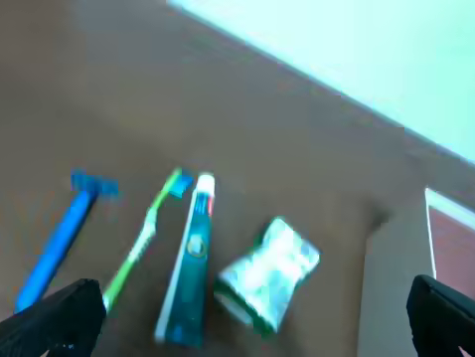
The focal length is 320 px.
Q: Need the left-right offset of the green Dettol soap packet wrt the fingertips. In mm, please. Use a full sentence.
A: The horizontal offset in the image from the tool tip to the green Dettol soap packet is 8mm to the right.
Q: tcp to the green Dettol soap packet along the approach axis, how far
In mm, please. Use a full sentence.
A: For the fingertips to be even with the green Dettol soap packet, the arm must advance 110mm.
